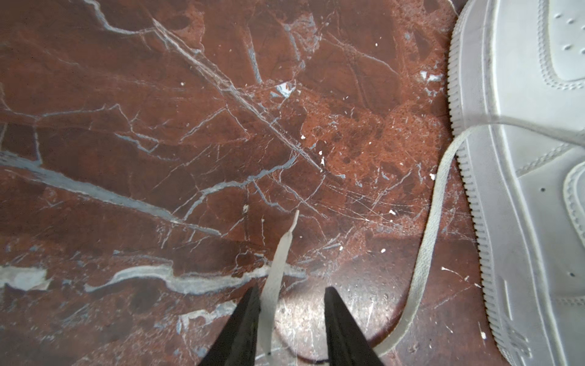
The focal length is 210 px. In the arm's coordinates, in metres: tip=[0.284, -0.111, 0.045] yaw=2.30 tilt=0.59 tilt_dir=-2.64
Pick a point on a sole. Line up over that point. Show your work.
Sole: pixel (519, 309)
Where the gripper would land: (280, 274)
Gap right in the image ≈ 0.150 m
Gap up in the image ≈ -0.021 m
Image right, in the arm's axes = (cos(yaw), sin(yaw)) = (cos(2.30), sin(2.30)) = (-0.666, 0.746)
Image up, in the arm's axes = (-sin(yaw), cos(yaw)) = (-0.746, -0.666)
Move = gap right * image right + gap up * image up = 0.150 * (-0.666, 0.746) + (-0.021) * (-0.746, -0.666) = (-0.084, 0.126) m
Goal = tip + move = (0.284, -0.111) + (-0.084, 0.126) = (0.200, 0.015) m
Length of the move = sqrt((-0.084)^2 + 0.126^2) = 0.151 m
Lined up to begin with (within 0.02 m)? 0.151 >= 0.02, so no
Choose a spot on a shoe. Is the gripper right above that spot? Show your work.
Shoe: pixel (516, 56)
Where the gripper would land: (280, 274)
Gap right in the image ≈ 0.140 m
Gap up in the image ≈ 0.124 m
Image right, in the arm's axes = (cos(yaw), sin(yaw)) = (cos(2.30), sin(2.30)) = (-0.666, 0.746)
Image up, in the arm's axes = (-sin(yaw), cos(yaw)) = (-0.746, -0.666)
Move = gap right * image right + gap up * image up = 0.140 * (-0.666, 0.746) + 0.124 * (-0.746, -0.666) = (-0.186, 0.022) m
Goal = tip + move = (0.284, -0.111) + (-0.186, 0.022) = (0.098, -0.089) m
Length of the move = sqrt((-0.186)^2 + 0.022^2) = 0.187 m
Lined up (within 0.02 m)? 0.187 >= 0.02, so no
